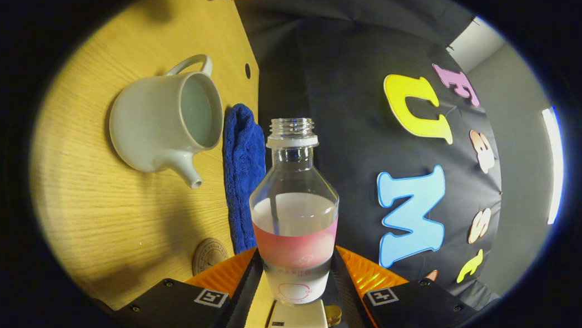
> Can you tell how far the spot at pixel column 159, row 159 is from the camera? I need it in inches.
about 3 in
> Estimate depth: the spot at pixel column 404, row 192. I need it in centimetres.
about 48 cm
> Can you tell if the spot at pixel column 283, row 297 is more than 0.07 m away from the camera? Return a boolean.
true
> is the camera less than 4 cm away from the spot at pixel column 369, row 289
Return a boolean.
false
